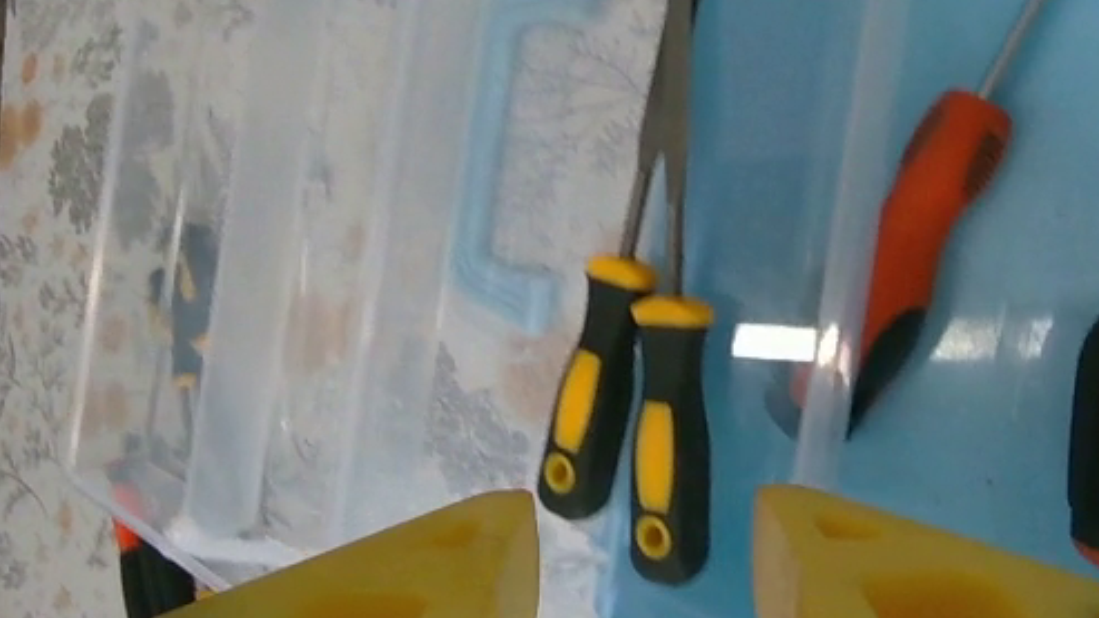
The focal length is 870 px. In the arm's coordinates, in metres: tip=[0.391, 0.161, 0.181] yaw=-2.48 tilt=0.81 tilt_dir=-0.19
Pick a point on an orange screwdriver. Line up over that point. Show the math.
Orange screwdriver: at (930, 221)
Going straight down, the gripper lands at: (1001, 400)
Gap right in the picture ≈ -0.009 m
Gap up in the picture ≈ 0.047 m
Picture right, in the arm's axes = (cos(yaw), sin(yaw)) = (cos(-2.48), sin(-2.48)) = (-0.789, -0.614)
Picture up, in the arm's axes = (-sin(yaw), cos(yaw)) = (0.614, -0.789)
Move = gap right · picture right + gap up · picture up = -0.009 · (-0.789, -0.614) + 0.047 · (0.614, -0.789) = (0.036, -0.032) m
Goal = tip + move = (0.391, 0.161) + (0.036, -0.032) = (0.427, 0.129) m
Length of the move = √(0.036² + (-0.032)²) = 0.048 m
Already lined up (within 0.02 m)? 0.048 ≥ 0.02, so no
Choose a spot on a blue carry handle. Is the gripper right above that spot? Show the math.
Blue carry handle: at (489, 132)
Going straight down, the gripper lands at: (1001, 400)
Gap right in the picture ≈ -0.180 m
Gap up in the picture ≈ 0.096 m
Picture right, in the arm's axes = (cos(yaw), sin(yaw)) = (cos(-2.48), sin(-2.48)) = (-0.789, -0.614)
Picture up, in the arm's axes = (-sin(yaw), cos(yaw)) = (0.614, -0.789)
Move = gap right · picture right + gap up · picture up = -0.180 · (-0.789, -0.614) + 0.096 · (0.614, -0.789) = (0.201, 0.035) m
Goal = tip + move = (0.391, 0.161) + (0.201, 0.035) = (0.592, 0.196) m
Length of the move = √(0.201² + 0.035²) = 0.204 m
Lined up (within 0.02 m)? 0.204 ≥ 0.02, so no
